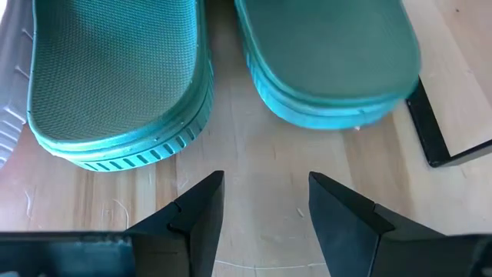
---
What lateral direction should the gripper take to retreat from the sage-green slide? right
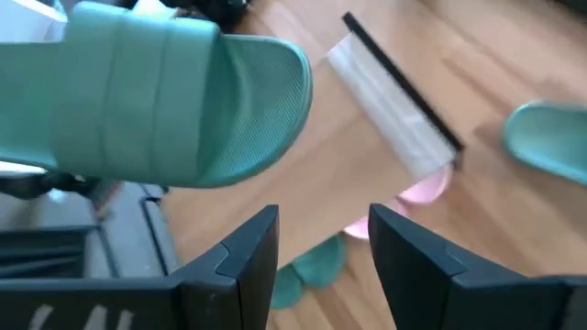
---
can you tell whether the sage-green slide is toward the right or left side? right
